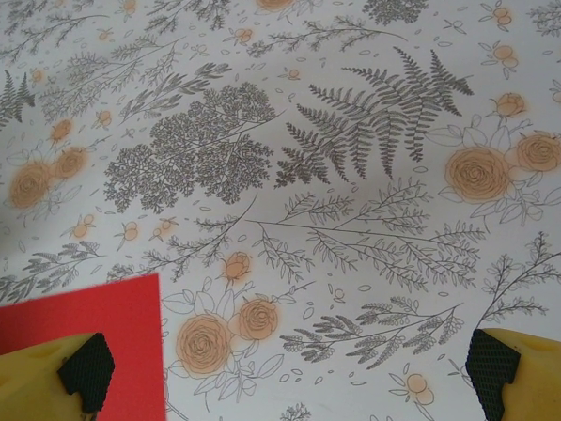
Q: Depth of the spot at column 537, row 69 from the viewer?
A: Around 25.5 cm
Q: checking depth order, the spot at column 146, row 303 or the spot at column 17, row 5 nearer the camera?
A: The spot at column 146, row 303
Q: Looking at this photo, what's the depth of the spot at column 7, row 151?
A: Around 34.6 cm
Q: Please tell me the depth of the spot at column 308, row 77 as seen from the camera.
A: Around 29.6 cm
Q: How far is the spot at column 146, row 303 located from the spot at column 308, row 77?
A: Around 21.4 cm
Q: What distance is the spot at column 285, row 313 from the camera at?
A: Around 24.2 cm
